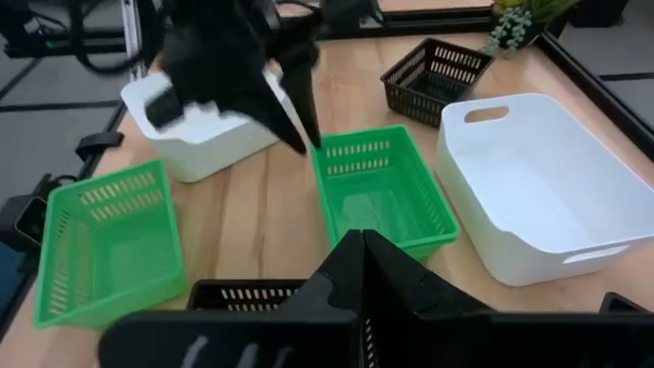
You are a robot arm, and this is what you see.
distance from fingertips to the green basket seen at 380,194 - 273 millimetres
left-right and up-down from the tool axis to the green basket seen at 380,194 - 48 millimetres to the right, 87 millimetres down
